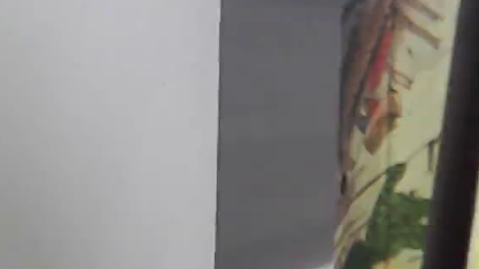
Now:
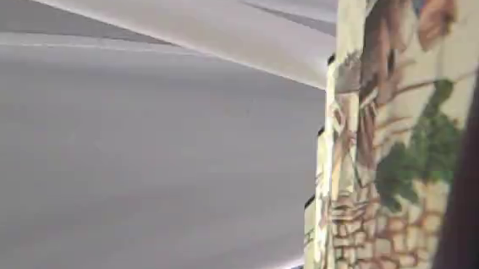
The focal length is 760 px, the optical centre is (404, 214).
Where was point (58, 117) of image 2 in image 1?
[272, 42]
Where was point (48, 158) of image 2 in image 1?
[257, 86]
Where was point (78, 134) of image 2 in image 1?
[288, 62]
